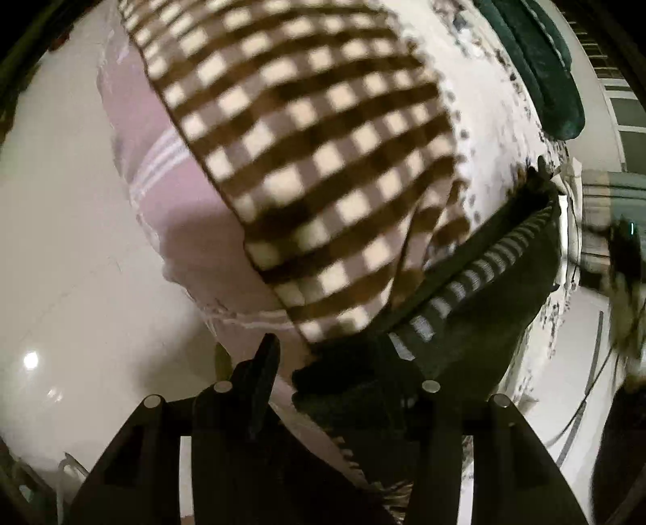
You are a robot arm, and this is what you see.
**Which is the more distant of the spot at pixel (402,384) and the spot at pixel (120,305)?**
The spot at pixel (120,305).

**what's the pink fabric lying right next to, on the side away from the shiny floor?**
the brown and cream checked cloth

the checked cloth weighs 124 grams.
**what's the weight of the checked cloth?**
the checked cloth weighs 124 grams.

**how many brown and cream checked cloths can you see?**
one

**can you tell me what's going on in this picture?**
a black gripper is reaching toward a pile of fabrics, with a brown and cream checked cloth, a pink one and a dark one with grey stripes, beside a shiny pale floor.

